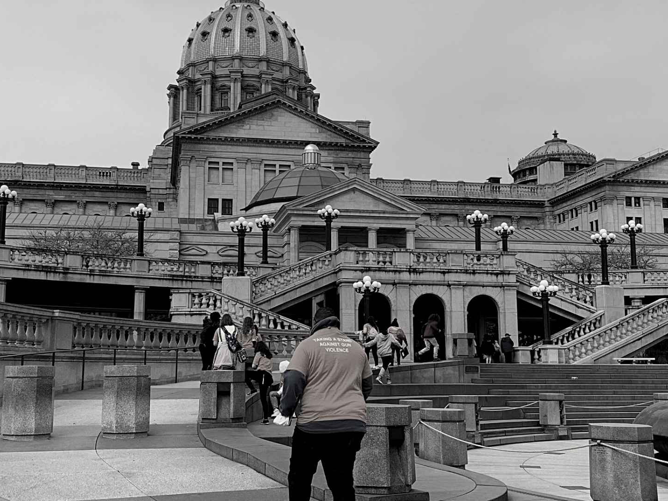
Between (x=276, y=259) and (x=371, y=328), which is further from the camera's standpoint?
(x=276, y=259)

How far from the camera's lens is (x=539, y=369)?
98.5ft

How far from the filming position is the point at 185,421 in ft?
56.3

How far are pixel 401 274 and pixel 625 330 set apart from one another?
10.2 metres

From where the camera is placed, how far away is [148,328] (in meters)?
27.6

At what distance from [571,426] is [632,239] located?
2894 cm

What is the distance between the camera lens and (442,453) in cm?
1546

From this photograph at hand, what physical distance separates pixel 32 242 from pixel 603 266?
4306cm

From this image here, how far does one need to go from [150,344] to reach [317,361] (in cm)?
1986

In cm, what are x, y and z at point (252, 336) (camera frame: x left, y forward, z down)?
(190, 2140, 199)

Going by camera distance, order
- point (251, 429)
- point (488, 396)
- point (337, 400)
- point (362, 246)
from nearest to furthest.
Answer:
point (337, 400)
point (251, 429)
point (488, 396)
point (362, 246)

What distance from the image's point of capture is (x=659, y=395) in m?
22.9

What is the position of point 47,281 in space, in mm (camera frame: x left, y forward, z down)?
(13354, 42514, 1436)

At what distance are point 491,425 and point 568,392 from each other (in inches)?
201

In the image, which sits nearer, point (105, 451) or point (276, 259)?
point (105, 451)

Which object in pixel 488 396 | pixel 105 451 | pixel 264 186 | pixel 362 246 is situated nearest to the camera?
pixel 105 451

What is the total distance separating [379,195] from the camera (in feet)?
209

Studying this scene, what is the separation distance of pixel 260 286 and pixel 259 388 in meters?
22.8

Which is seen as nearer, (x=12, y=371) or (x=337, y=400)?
(x=337, y=400)

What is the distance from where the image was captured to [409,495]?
9.47m

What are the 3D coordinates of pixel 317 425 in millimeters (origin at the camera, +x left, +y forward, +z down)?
(156, 8436, 1601)

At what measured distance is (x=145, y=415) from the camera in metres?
14.9

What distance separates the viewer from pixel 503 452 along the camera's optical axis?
19.7 meters
